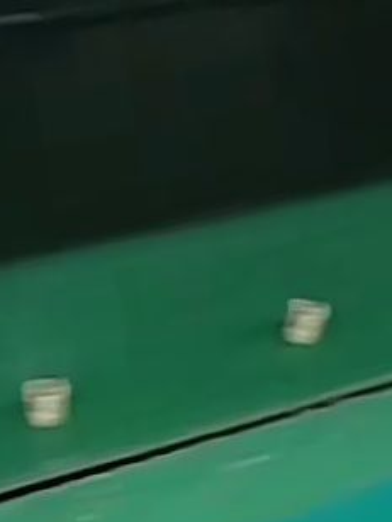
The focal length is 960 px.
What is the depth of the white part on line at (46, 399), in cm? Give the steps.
Edges: (21, 397), (71, 397)
Actual span: about 2.4 cm
Span in pixels = 71 - 21 = 50 px
Distance from the camera = focal length * actual span / span in pixels = 960 * 2.4 / 50 = 46.1 cm
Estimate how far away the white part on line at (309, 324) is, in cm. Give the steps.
Edges: (283, 322), (328, 322)
Actual span: about 2.4 cm
Span in pixels = 328 - 283 = 45 px
Distance from the camera = focal length * actual span / span in pixels = 960 * 2.4 / 45 = 51.2 cm
